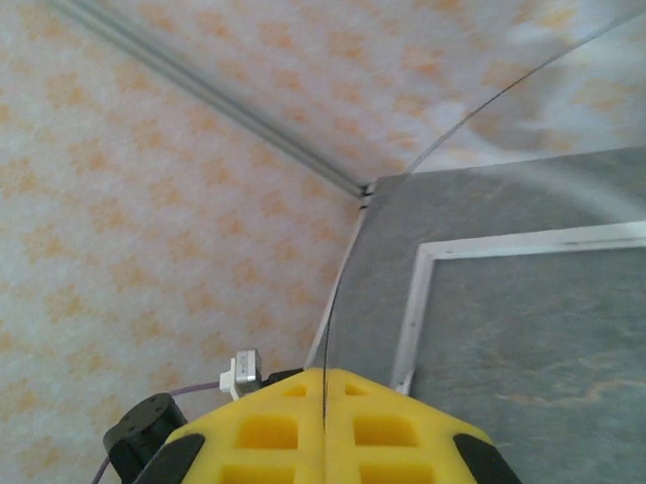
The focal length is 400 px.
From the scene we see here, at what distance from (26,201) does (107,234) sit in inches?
4.41

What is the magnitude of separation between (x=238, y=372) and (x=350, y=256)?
14.88 inches

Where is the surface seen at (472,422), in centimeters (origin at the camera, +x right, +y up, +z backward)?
(17.6, -21.3, -47.1)

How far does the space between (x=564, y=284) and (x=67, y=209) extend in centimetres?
67.4

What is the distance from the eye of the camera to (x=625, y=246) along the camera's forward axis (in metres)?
0.407

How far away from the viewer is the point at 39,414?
0.587m

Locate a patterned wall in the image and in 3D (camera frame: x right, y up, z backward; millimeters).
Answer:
(148,201), at (-283, 66, -655)

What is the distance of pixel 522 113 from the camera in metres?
0.472

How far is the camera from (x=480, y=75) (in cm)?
44.1

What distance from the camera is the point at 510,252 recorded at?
0.512m

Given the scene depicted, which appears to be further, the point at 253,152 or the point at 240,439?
the point at 253,152

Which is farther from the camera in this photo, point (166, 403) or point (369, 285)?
point (369, 285)

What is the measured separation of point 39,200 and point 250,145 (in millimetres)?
343

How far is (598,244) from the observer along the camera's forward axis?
1.398 feet

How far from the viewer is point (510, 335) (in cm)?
47.8

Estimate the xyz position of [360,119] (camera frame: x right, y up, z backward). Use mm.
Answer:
(58, 192, -630)

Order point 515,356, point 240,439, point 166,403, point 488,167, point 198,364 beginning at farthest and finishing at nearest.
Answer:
point 198,364
point 488,167
point 515,356
point 166,403
point 240,439

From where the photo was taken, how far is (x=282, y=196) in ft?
2.585
